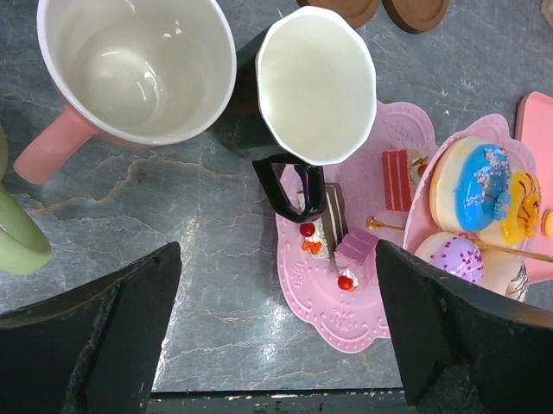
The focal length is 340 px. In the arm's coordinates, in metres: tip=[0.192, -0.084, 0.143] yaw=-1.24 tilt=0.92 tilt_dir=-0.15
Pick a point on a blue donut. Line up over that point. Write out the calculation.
Blue donut: pixel (482, 185)
Spot straight below the gripper: (188, 220)
Offset right in the image ~ 0.153 m
Offset up in the image ~ 0.028 m
Image right, in the arm's axes = (cos(yaw), sin(yaw)) = (cos(-1.24), sin(-1.24)) = (0.325, -0.946)
Image up, in the arm's axes = (-sin(yaw), cos(yaw)) = (0.946, 0.325)
Move = offset right * image right + offset up * image up = 0.153 * (0.325, -0.946) + 0.028 * (0.946, 0.325) = (0.076, -0.136) m
Target = tip + move = (0.192, -0.084) + (0.076, -0.136) = (0.268, -0.220) m
Length of the move = sqrt(0.076**2 + (-0.136)**2) = 0.156 m
Lined up already (within 0.02 m)? 0.156 >= 0.02, so no
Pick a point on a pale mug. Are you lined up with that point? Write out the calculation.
Pale mug: pixel (143, 69)
Spot straight below the gripper: (188, 220)
Offset right in the image ~ -0.032 m
Offset up in the image ~ 0.108 m
Image right, in the arm's axes = (cos(yaw), sin(yaw)) = (cos(-1.24), sin(-1.24)) = (0.325, -0.946)
Image up, in the arm's axes = (-sin(yaw), cos(yaw)) = (0.946, 0.325)
Move = offset right * image right + offset up * image up = -0.032 * (0.325, -0.946) + 0.108 * (0.946, 0.325) = (0.092, 0.065) m
Target = tip + move = (0.192, -0.084) + (0.092, 0.065) = (0.284, -0.019) m
Length of the move = sqrt(0.092**2 + 0.065**2) = 0.113 m
Lined up (within 0.02 m)? 0.113 >= 0.02, so no
